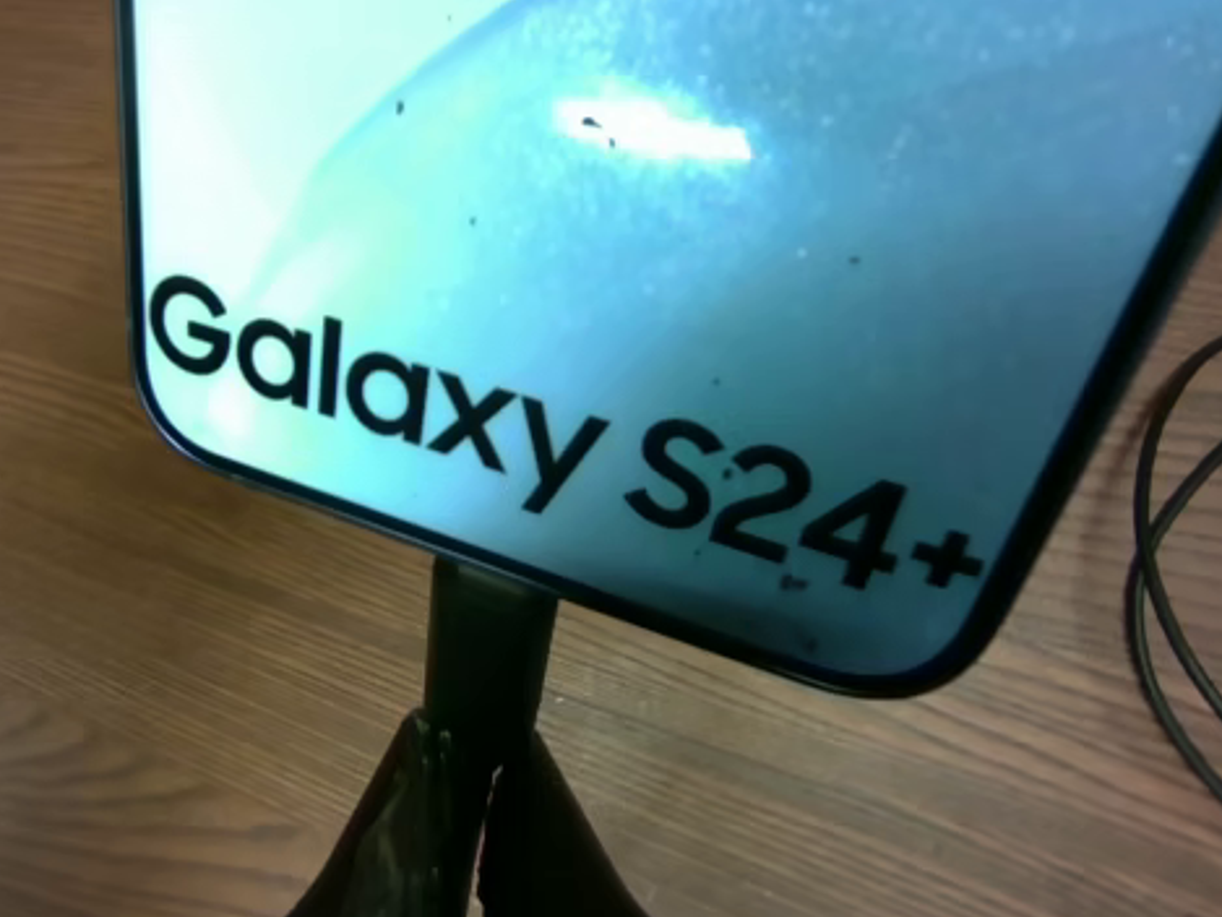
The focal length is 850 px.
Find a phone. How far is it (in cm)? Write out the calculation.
Location: (652, 287)
Opposite edges: (134, 343), (1147, 343)
Size in the image = 1147 - 134 = 1013 px
True size ~ 6.9 cm
Depth = focal length * true size / size in the image = 850 * 6.9 / 1013 = 5.8 cm
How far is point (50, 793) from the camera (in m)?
0.39
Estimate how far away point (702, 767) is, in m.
0.32
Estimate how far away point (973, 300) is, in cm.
4.9
